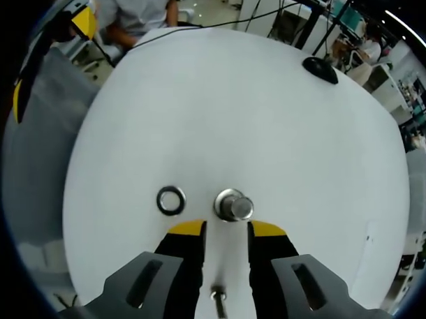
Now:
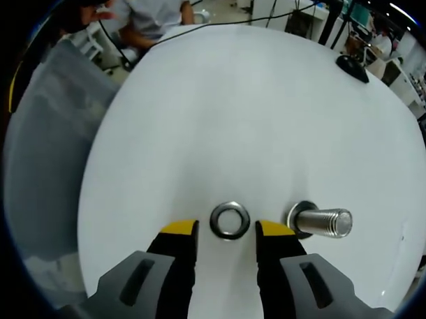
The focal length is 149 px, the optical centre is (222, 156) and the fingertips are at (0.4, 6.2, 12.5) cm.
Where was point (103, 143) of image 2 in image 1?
[88, 139]
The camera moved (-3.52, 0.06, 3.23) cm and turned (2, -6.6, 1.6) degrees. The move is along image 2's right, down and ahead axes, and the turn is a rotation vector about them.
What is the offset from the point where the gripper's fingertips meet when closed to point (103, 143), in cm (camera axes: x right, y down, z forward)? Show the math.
Match in image 1: (88, 139)
Lens distortion: too large to triangulate
Depth ≈ 15.5 cm
Right of the camera ≈ -16.2 cm
Down from the camera ≈ -1.8 cm
From the fingertips = (right, down, depth) - fingertips = (-16.2, -1.8, 15.5) - (0.4, 6.2, 12.5) = (-16.6, -8.0, 3.0) cm
If I closed now, would that point be between the fingertips? no
